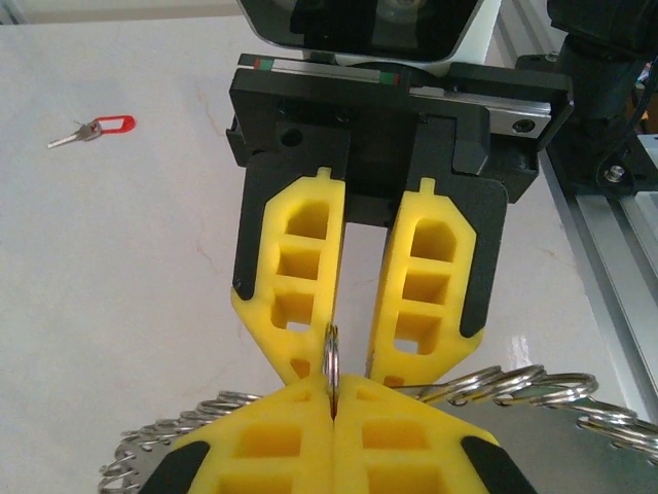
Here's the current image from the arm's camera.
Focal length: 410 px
Query: Given the gripper's current pointing direction, how far ahead of the fingertips is the small silver key at column 89, row 131? Answer in a sentence.
Result: The small silver key at column 89, row 131 is 344 millimeters ahead.
Query: Horizontal and vertical move so the jaws point at the small silver key at column 89, row 131? Answer in a sentence.
Result: Move 246 millimeters to the left and 2 millimeters up.
